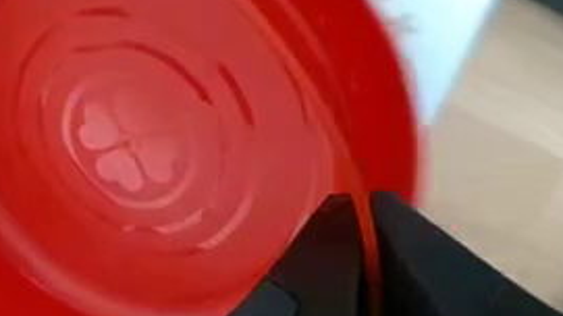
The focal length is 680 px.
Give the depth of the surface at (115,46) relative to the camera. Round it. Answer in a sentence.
The z-distance from the camera to the surface at (115,46) is 13 cm.
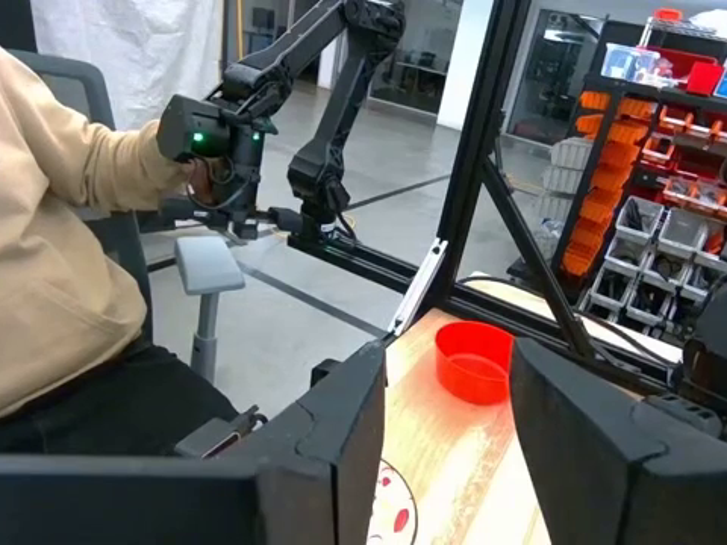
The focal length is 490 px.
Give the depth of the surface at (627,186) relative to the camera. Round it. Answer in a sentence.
The z-distance from the camera to the surface at (627,186) is 253 cm.
